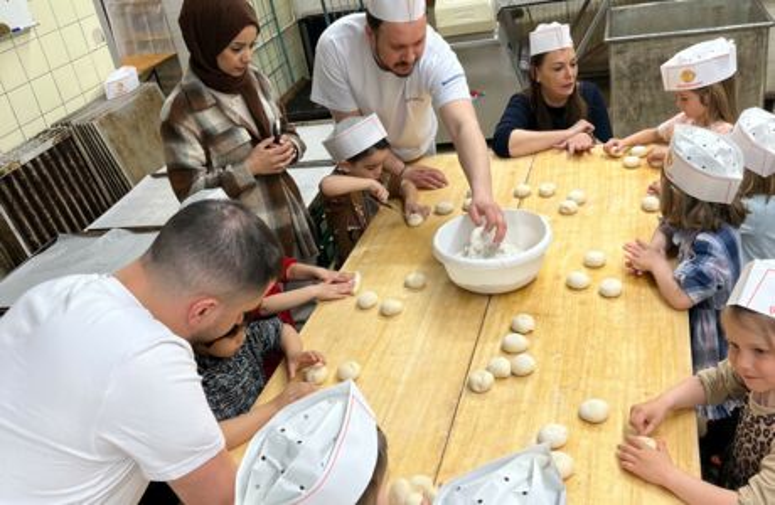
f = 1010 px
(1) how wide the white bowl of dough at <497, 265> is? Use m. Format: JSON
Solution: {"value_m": 0.31}
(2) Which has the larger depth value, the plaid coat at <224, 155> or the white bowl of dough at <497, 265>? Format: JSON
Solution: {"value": "plaid coat"}
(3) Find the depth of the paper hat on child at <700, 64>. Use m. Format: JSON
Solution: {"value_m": 3.40}
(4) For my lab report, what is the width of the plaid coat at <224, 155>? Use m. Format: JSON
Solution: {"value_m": 0.42}
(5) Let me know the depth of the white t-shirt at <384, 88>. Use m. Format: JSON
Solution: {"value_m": 3.49}
